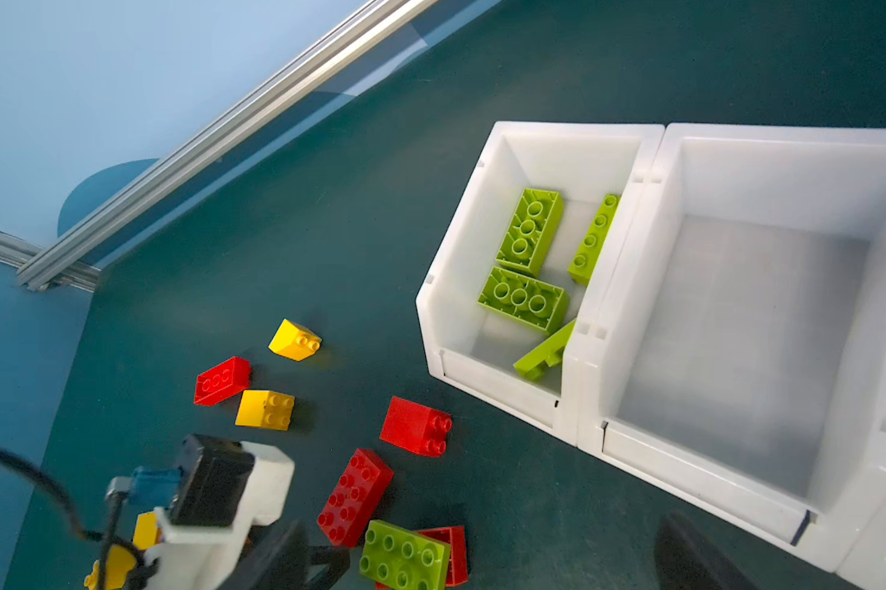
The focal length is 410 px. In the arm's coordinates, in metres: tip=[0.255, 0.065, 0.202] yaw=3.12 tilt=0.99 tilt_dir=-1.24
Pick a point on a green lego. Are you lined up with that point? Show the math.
Green lego: pixel (537, 216)
Going straight down, the gripper lands at: (607, 519)
Gap right in the picture ≈ -0.017 m
Gap up in the picture ≈ 0.200 m
Picture right, in the arm's axes = (cos(yaw), sin(yaw)) = (cos(3.12), sin(3.12)) = (-1.000, 0.022)
Picture up, in the arm's axes = (-sin(yaw), cos(yaw)) = (-0.022, -1.000)
Move = gap right * picture right + gap up * picture up = -0.017 * (-1.000, 0.022) + 0.200 * (-0.022, -1.000) = (0.013, -0.200) m
New position = tip + move = (0.255, 0.065) + (0.013, -0.200) = (0.268, -0.135) m
Distance to move = sqrt(0.013^2 + (-0.200)^2) = 0.200 m
Lined up (within 0.02 m)? 0.200 >= 0.02, so no
